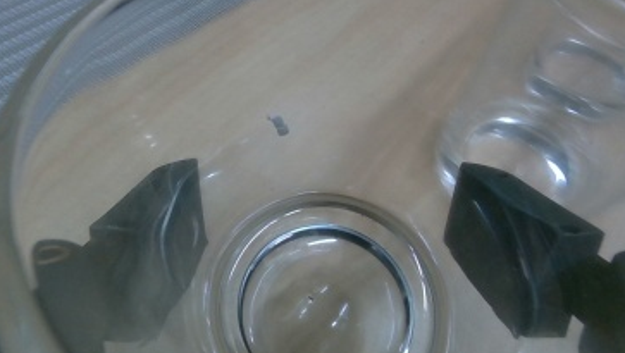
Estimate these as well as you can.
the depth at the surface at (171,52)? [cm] It's about 19.7 cm away.
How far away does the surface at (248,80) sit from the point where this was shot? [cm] It's roughly 19.0 cm from the lens.
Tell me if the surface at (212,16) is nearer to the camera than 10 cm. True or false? false
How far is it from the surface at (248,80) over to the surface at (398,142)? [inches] I get 3.2 in.
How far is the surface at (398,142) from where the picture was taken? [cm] 17.6 cm from the camera.
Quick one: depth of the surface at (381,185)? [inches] About 6.3 in from the camera.
